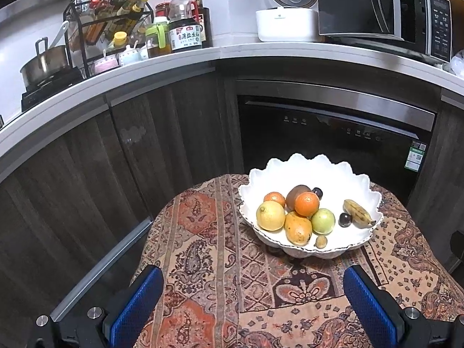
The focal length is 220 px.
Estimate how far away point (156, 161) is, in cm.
53.0
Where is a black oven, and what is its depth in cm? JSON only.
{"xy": [334, 140], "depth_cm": 58.3}
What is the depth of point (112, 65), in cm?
50.5
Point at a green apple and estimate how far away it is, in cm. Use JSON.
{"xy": [323, 221], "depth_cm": 39.1}
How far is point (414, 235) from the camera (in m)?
0.384
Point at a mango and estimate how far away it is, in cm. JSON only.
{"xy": [298, 228], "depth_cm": 38.4}
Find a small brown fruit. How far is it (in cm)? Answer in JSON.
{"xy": [321, 241], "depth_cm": 38.0}
